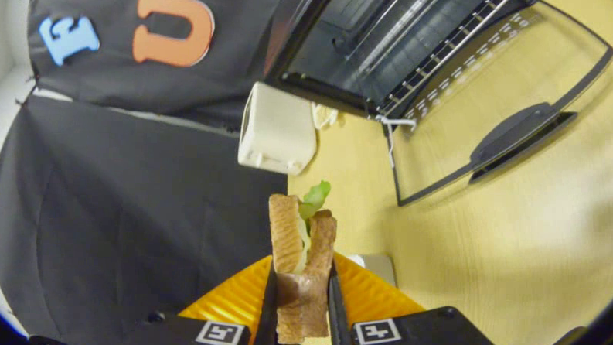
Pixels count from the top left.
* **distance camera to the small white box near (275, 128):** 488 millimeters.
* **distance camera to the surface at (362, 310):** 85 millimeters.
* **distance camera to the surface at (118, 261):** 623 millimeters.
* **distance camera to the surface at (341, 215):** 469 millimeters.
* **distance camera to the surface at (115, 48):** 575 millimeters.
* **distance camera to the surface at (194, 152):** 839 millimeters.
